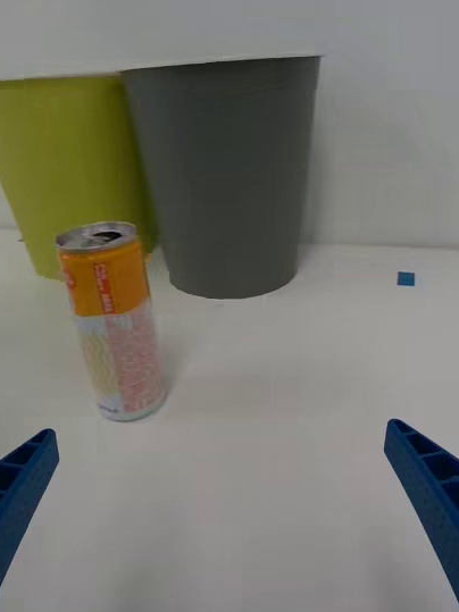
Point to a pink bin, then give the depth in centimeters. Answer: no pink bin in this image
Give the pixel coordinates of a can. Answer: 117,325
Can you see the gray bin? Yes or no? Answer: yes
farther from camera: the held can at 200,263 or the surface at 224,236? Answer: not in view
